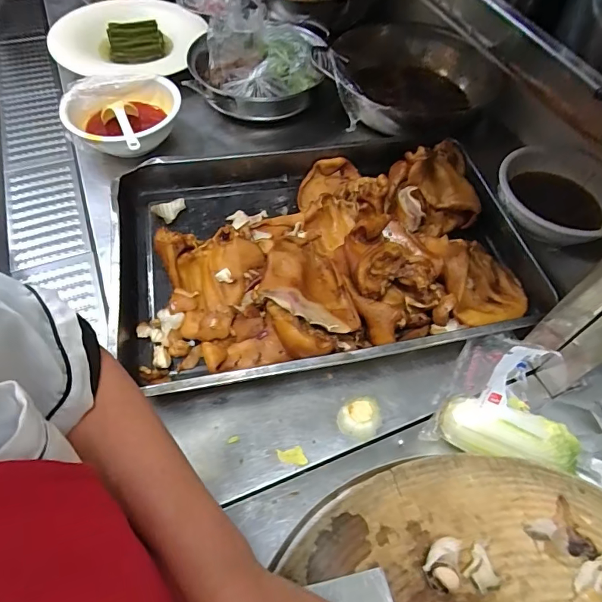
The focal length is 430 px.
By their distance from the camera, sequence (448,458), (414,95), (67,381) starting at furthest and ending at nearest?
(414,95) → (448,458) → (67,381)

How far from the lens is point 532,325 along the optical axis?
0.56 m

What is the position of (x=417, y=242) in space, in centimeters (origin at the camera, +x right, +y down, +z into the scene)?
(16.4, -8.2, 61.0)

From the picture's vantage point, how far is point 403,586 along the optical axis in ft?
1.23

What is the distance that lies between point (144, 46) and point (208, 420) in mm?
845

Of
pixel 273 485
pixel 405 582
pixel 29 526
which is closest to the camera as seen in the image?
pixel 29 526

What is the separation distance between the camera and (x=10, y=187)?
6.890 ft

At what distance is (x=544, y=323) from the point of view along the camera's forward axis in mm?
556

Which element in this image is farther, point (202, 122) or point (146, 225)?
point (202, 122)

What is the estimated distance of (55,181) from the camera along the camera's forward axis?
208.6cm

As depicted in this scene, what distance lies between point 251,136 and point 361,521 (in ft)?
2.34

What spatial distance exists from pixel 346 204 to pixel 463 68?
1.382 feet

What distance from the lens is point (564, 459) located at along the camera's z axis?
458mm

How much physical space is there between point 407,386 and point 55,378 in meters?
0.43

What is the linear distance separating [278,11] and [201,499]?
109.1 cm

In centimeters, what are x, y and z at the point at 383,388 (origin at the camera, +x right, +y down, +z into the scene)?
(10.8, 11.3, 56.3)

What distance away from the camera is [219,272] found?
0.59 metres

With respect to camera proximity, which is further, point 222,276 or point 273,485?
point 222,276

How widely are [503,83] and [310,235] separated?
1.597ft

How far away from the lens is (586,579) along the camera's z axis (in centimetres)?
37.9

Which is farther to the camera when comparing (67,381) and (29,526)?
(67,381)

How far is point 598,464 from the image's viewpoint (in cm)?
50.9

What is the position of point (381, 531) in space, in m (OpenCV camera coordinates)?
(0.073, 0.210, 0.395)
